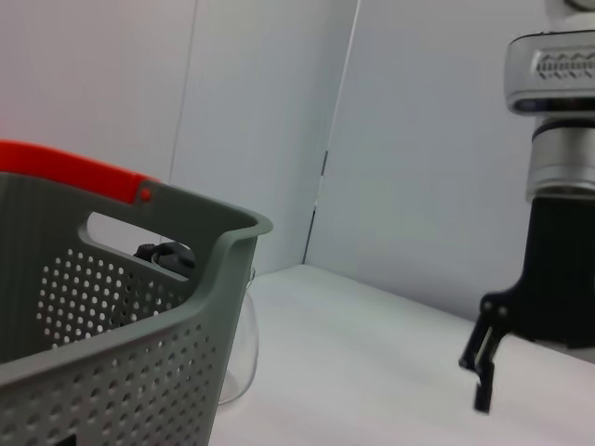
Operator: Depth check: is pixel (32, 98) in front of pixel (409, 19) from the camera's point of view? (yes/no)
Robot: yes
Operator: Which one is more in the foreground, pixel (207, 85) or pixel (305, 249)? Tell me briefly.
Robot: The closer one is pixel (207, 85).
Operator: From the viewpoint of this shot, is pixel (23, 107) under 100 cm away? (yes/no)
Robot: yes
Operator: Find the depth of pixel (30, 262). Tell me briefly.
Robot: Close to 46.1 cm.
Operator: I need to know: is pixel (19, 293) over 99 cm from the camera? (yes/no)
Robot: no
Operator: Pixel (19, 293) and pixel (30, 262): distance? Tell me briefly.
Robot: roughly 2.6 cm
